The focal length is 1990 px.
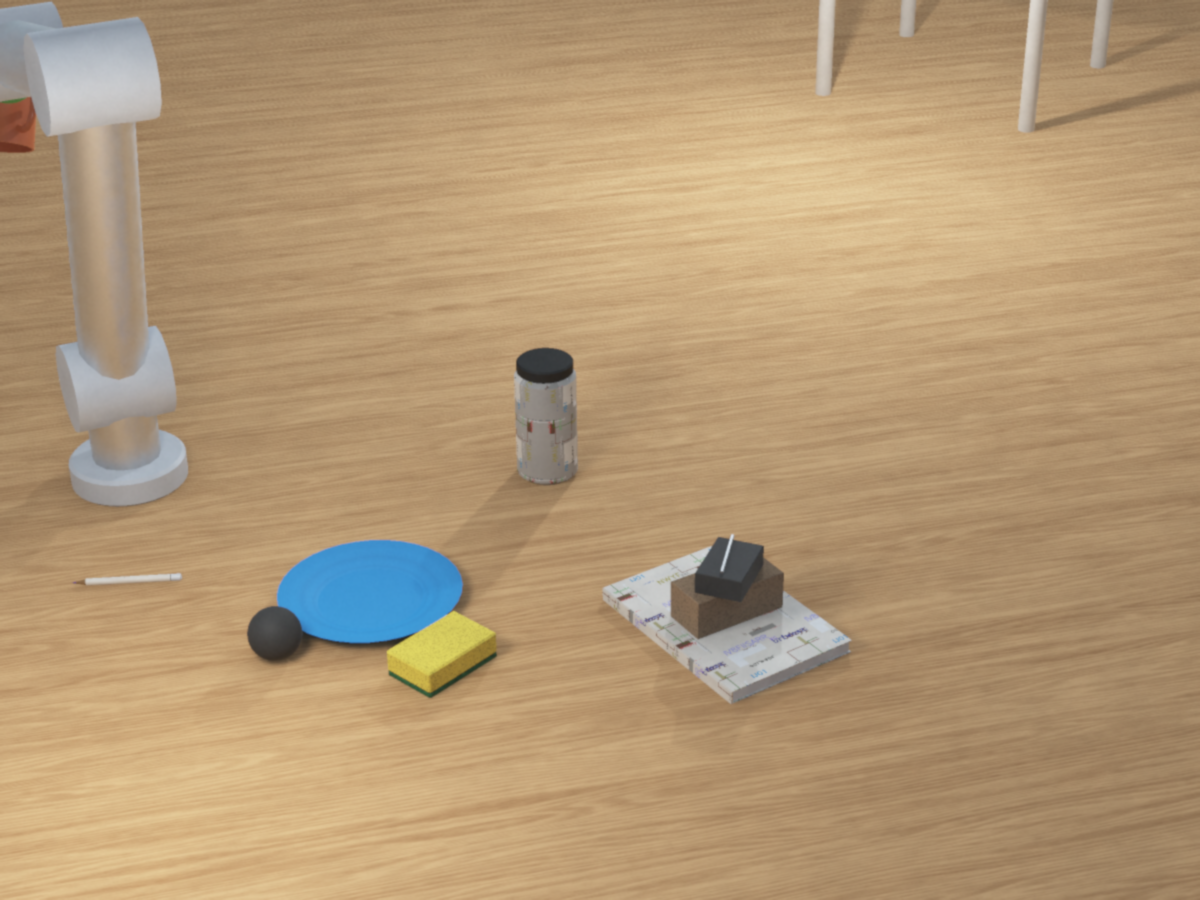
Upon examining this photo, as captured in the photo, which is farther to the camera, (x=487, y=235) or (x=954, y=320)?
(x=487, y=235)

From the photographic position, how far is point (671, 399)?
100.86 inches

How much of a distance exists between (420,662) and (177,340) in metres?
0.893

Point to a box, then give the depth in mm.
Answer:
[724,611], 2072 mm

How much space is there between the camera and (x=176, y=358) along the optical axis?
2677mm

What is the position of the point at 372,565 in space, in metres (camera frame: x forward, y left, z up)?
(2.216, 0.253, -0.129)

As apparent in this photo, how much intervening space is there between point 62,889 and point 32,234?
4.976 feet

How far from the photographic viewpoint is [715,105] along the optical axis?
3.515 m

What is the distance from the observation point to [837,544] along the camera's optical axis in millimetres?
2256

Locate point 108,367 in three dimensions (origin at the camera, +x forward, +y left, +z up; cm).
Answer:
(226.8, 56.0, 9.4)

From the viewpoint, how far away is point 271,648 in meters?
2.039

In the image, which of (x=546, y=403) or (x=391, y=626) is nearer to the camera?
(x=391, y=626)

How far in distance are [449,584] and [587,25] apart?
2.014m

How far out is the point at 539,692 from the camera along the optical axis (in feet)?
6.621

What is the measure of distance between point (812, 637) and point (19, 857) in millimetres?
812

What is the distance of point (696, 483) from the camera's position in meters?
2.377

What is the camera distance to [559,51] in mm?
3783

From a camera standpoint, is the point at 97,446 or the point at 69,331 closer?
the point at 97,446

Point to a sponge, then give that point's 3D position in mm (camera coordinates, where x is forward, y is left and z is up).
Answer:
[441, 654], at (2024, 161, -208)
